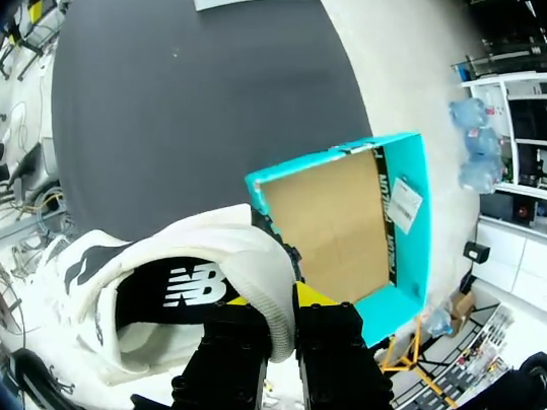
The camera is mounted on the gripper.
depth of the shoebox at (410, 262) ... 404 millimetres.
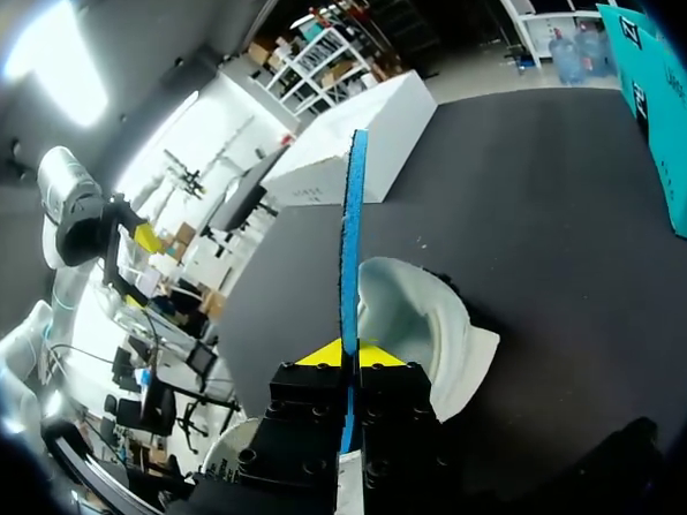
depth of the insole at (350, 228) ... 96 millimetres.
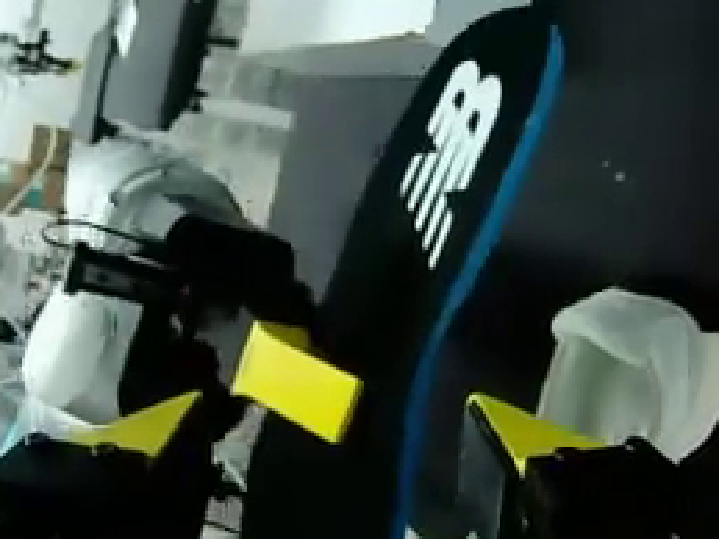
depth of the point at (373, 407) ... 157 millimetres.
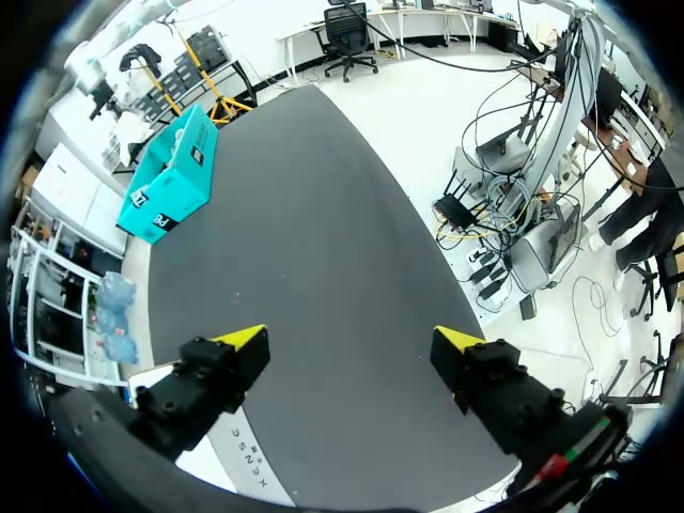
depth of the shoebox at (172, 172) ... 378 millimetres.
